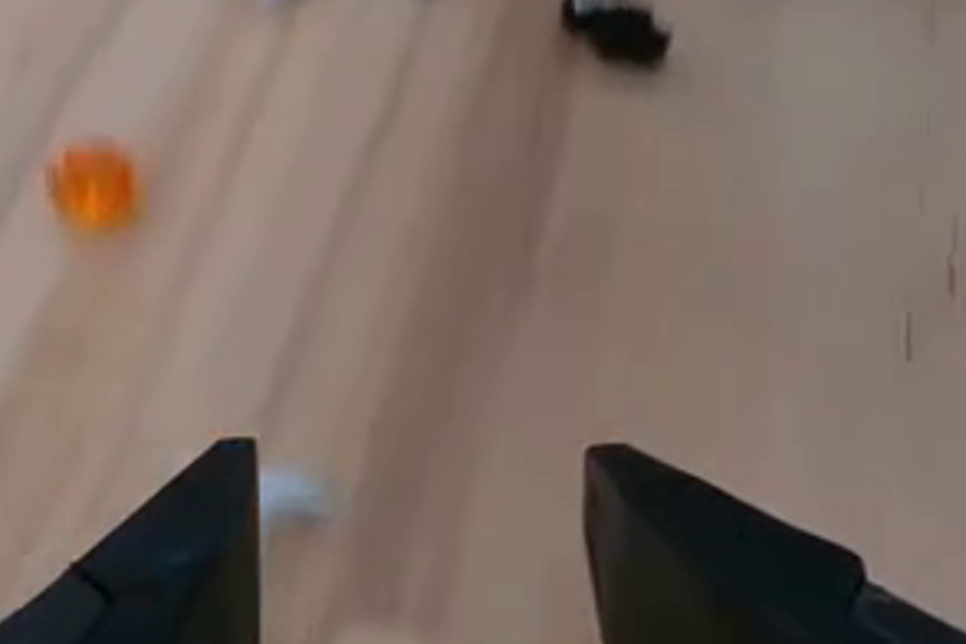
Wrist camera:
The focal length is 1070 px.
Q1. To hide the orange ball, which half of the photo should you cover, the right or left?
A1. left

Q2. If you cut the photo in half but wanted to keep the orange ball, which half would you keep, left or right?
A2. left

